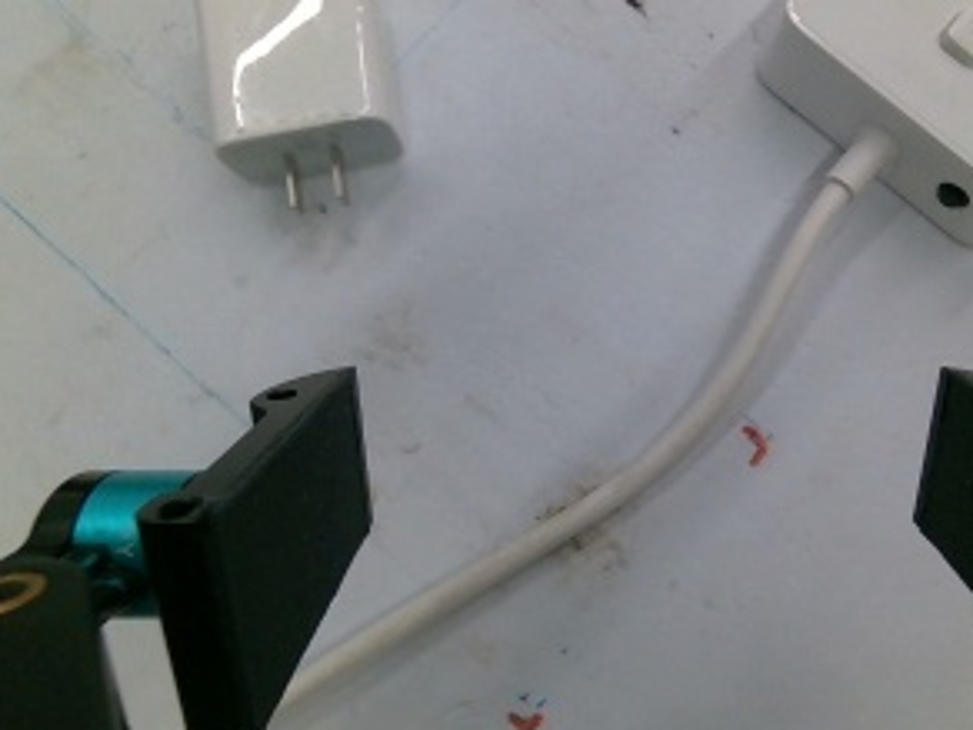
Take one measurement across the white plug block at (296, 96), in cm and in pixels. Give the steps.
Real size ≈ 4.7 cm
Edges: (214, 108), (395, 83)
Apparent size = √((395 - 214)² + (108 - 83)²) = 183 px
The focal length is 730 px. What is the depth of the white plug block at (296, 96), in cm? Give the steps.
Depth = focal length × real size / apparent size = 730 × 4.7 / 183 = 18.7 cm
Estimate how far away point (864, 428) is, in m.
0.20
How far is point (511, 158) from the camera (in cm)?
21.1
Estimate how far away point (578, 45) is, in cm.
21.5
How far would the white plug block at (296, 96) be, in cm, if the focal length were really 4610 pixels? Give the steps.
Depth = focal length × real size / apparent size = 4610 × 4.7 / 183 = 118.4 cm
